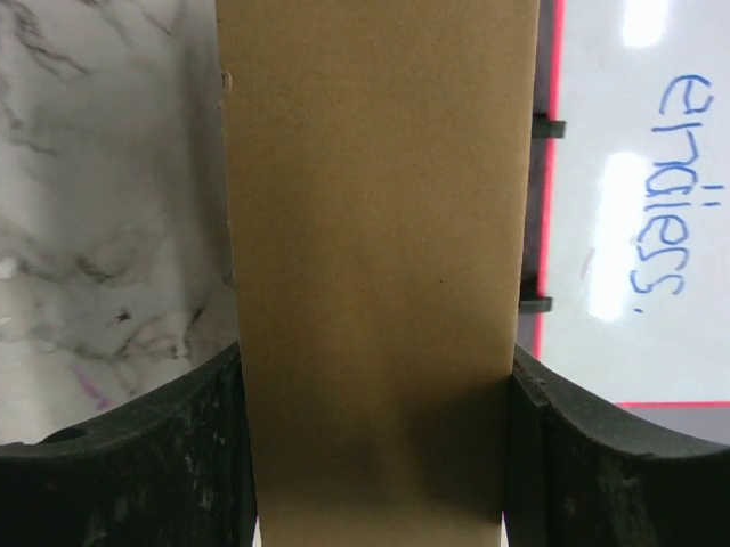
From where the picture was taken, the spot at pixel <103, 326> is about 217 millimeters away.
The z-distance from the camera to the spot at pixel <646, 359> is 442 millimeters.
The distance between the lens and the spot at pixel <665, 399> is 455 millimeters.
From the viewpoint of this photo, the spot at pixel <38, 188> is 189 millimeters away.
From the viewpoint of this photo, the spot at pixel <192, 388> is 98 millimeters away.
